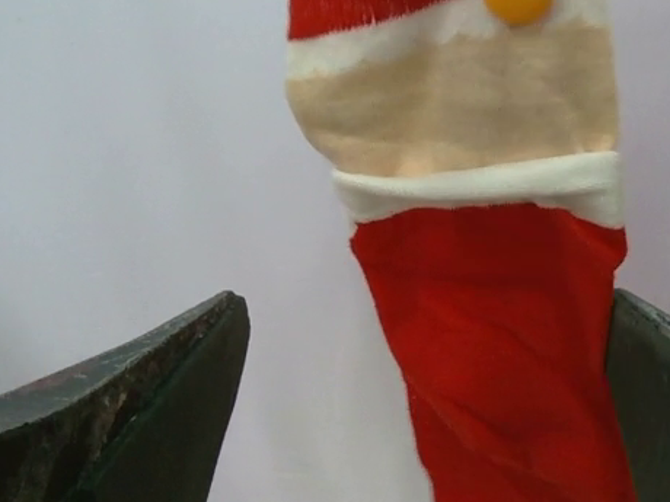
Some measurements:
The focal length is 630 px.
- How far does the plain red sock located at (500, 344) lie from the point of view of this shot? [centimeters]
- From the viewpoint of this photo, the plain red sock located at (500, 344) is 13.0 centimeters away.
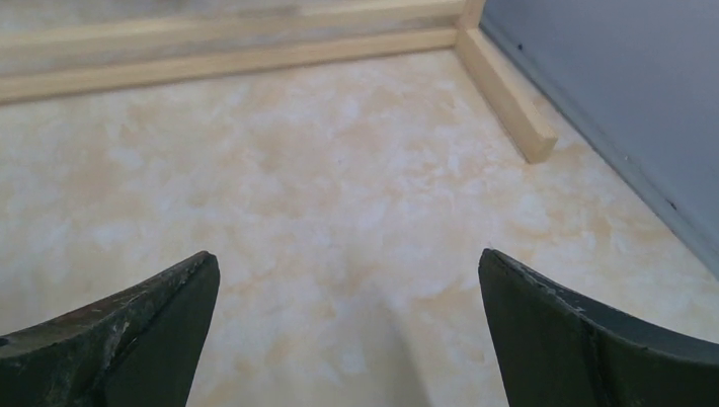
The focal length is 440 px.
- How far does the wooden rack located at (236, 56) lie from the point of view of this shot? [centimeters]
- From the viewpoint of this photo, the wooden rack located at (236, 56) is 31.8 centimeters away.
